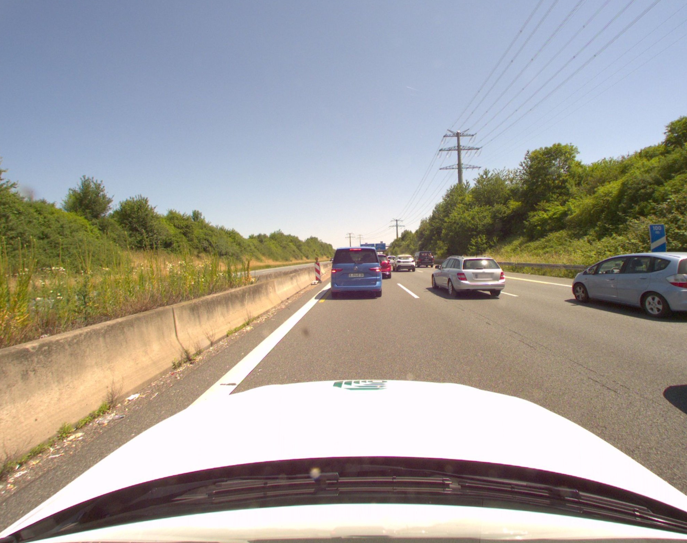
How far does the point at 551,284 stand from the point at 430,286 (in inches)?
223

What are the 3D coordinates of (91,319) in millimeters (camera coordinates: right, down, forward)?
(-2929, 546, 4033)

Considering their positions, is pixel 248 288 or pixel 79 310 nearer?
pixel 79 310

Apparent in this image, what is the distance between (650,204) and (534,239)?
1287 centimetres

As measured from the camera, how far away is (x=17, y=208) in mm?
27243

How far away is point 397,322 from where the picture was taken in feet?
24.6

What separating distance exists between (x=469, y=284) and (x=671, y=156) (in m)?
20.4

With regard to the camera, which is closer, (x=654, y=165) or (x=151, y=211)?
(x=654, y=165)

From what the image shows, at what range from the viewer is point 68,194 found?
1544 inches

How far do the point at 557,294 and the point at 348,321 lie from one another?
862 centimetres

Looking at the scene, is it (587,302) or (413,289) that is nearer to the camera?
(587,302)

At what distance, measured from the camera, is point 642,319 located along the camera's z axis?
7.09m

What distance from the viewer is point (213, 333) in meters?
5.94

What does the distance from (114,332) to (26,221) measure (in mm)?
34623

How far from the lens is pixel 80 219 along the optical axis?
3501cm

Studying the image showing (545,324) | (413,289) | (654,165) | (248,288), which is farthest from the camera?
(654,165)

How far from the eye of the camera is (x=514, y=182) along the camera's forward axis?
156 feet

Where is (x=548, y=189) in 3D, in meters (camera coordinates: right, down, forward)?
(23.51, -9.25, 36.76)

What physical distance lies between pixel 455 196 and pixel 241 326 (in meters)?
65.6

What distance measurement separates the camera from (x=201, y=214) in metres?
79.4

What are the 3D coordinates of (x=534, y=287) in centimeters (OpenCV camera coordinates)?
(824, 68, 1409)

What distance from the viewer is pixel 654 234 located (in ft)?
49.6

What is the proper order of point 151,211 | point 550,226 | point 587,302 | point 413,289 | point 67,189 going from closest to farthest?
point 587,302
point 413,289
point 550,226
point 67,189
point 151,211
